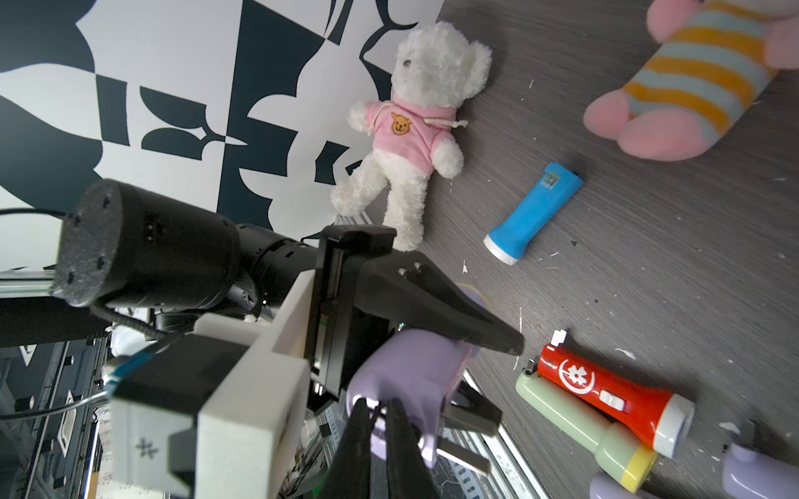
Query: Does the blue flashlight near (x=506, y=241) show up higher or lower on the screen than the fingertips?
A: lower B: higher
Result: B
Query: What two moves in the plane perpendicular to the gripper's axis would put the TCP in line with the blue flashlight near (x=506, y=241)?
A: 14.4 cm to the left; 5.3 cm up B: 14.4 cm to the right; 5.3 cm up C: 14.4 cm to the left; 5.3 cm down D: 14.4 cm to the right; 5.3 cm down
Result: D
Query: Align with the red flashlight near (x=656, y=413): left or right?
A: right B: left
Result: A
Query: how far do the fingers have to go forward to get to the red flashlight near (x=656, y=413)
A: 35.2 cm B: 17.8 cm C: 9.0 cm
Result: C
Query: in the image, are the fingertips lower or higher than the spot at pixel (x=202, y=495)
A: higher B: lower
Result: A
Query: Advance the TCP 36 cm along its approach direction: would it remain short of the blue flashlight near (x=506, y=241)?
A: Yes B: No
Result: B
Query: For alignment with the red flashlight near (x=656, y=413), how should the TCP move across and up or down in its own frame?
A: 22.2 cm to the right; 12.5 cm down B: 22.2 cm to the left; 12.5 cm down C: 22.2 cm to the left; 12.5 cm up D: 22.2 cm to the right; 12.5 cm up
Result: A
